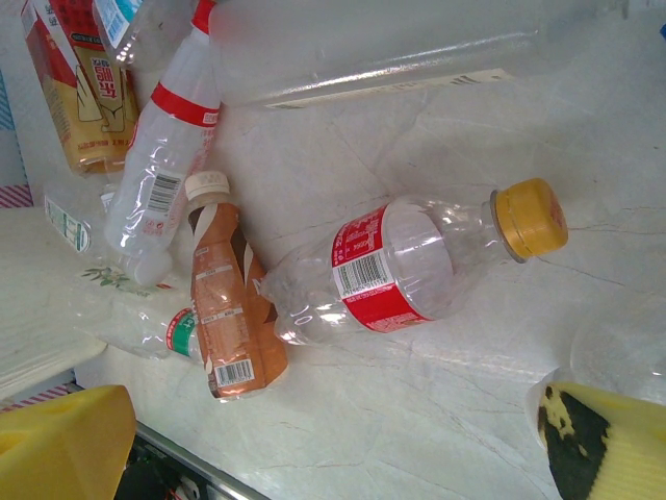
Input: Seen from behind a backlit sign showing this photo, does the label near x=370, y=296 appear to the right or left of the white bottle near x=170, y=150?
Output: left
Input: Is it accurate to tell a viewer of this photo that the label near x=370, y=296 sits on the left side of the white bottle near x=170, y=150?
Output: no
